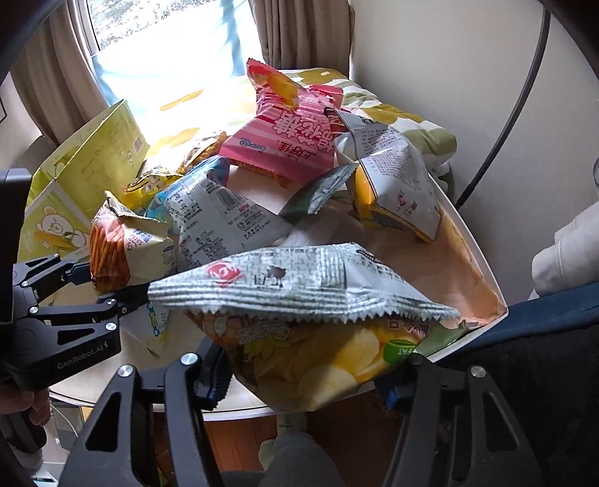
Input: So how far away from us is the point at (348,380) in this picture? Use cm.
Output: 6.7 cm
Input: checking depth order, the point at (486,301) or the orange bag at (120,247) nearer the camera?
Output: The orange bag at (120,247)
Input: Quick one: the point at (285,111) or the point at (296,376), which is farther out from the camera?
Output: The point at (285,111)
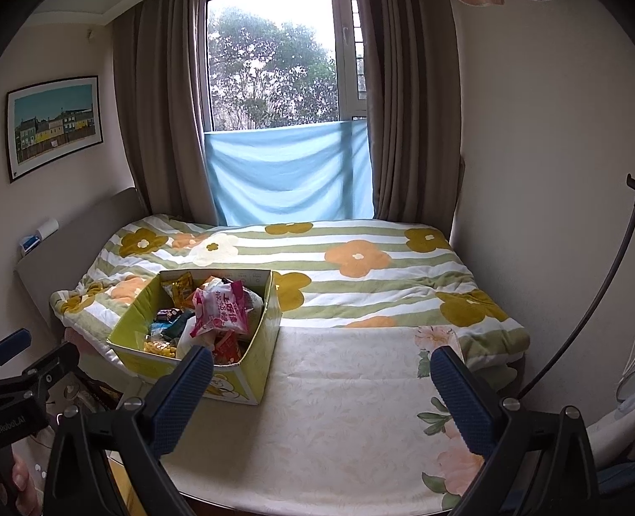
Input: So how far away from us is the cloth-covered table at (353,446) in this picture? Use cm.
Output: 31.2 cm
Input: checking depth order, the point at (322,118) or the flowered striped quilt at (361,262) nearer the camera?
Output: The flowered striped quilt at (361,262)
Input: Quick one: the point at (284,147) or the box at (240,381), which is farther out from the camera?
Output: The point at (284,147)
